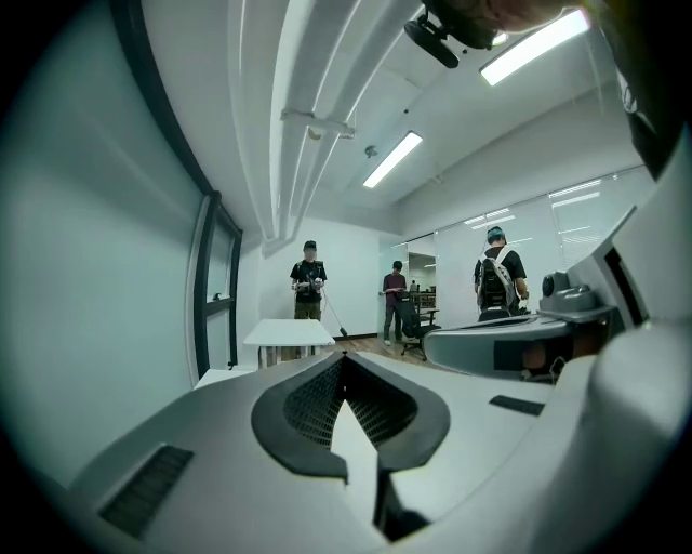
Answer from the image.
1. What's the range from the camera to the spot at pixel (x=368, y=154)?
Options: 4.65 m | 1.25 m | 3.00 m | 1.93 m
1.93 m
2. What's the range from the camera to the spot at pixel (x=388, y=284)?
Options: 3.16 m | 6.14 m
3.16 m
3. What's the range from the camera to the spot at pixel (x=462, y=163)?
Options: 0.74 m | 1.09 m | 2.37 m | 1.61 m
2.37 m
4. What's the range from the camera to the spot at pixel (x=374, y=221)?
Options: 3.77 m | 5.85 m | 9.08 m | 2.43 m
3.77 m
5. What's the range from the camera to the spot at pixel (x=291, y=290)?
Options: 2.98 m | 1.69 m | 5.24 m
2.98 m
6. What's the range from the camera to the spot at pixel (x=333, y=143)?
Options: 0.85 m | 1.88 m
0.85 m
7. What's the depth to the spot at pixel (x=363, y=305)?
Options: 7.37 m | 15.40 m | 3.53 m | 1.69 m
3.53 m
